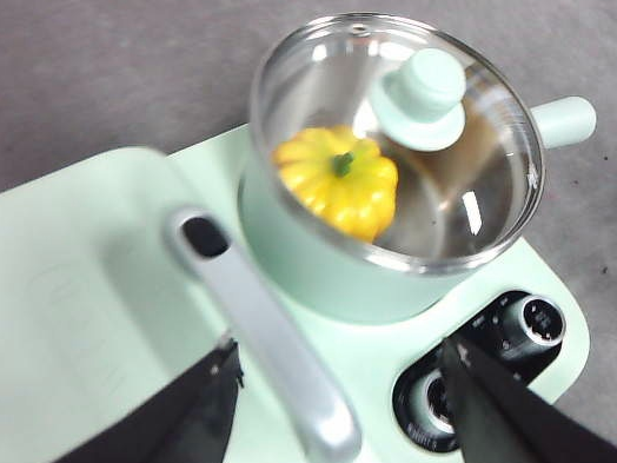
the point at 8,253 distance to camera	10.4 inches
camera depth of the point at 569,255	17.5 inches
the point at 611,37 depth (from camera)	23.6 inches
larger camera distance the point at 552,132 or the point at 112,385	the point at 552,132
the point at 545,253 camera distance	17.4 inches
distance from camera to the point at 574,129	13.6 inches
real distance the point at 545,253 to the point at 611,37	12.9 inches
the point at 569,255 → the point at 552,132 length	5.8 inches
